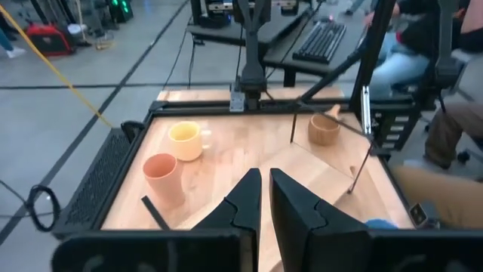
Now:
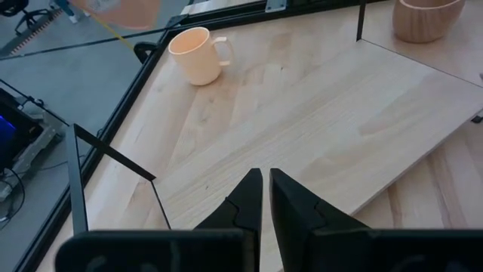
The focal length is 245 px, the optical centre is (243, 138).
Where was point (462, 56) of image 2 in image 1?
[342, 155]
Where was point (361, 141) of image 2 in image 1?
hidden
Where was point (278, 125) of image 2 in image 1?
hidden
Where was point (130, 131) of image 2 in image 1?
[130, 194]
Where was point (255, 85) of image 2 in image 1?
[227, 164]
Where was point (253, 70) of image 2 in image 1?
[224, 153]
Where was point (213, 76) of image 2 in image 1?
[196, 155]
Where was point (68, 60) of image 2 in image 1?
out of view
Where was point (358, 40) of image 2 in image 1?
[291, 142]
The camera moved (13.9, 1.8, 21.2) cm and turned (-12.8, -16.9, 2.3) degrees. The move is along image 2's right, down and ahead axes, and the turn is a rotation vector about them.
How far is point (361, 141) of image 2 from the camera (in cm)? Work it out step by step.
Match in image 1: hidden, so can't triangulate
Depth: about 29.4 cm
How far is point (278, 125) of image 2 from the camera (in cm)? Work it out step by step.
Match in image 1: hidden, so can't triangulate
Depth: about 34.3 cm
